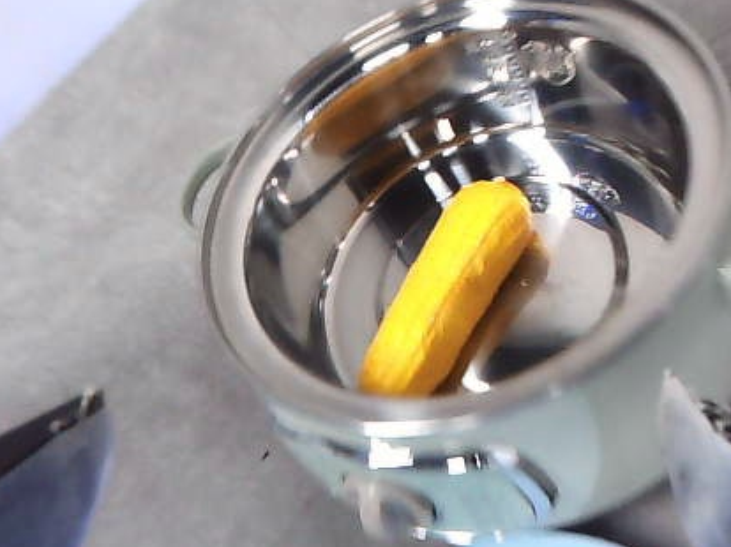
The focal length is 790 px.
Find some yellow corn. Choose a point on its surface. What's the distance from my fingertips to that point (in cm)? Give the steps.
Where the fingertips would meet: at (391, 412), depth: about 13.4 cm
Yellow corn: at (447, 288), depth: about 36.7 cm
Ahead = object depth - fingertip depth = 36.7 - 13.4 = 23.3 cm
Right of the fingertips: about 2.6 cm
Down from the fingertips: about -1.2 cm
Total distance = sqrt(ahead^2 + right^2 + down^2) = sqrt(23.3^2 + 2.6^2 + (-1.2)^2) = 23.5 cm
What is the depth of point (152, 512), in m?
0.462
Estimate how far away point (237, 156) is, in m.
0.394
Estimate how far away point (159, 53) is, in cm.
74.1
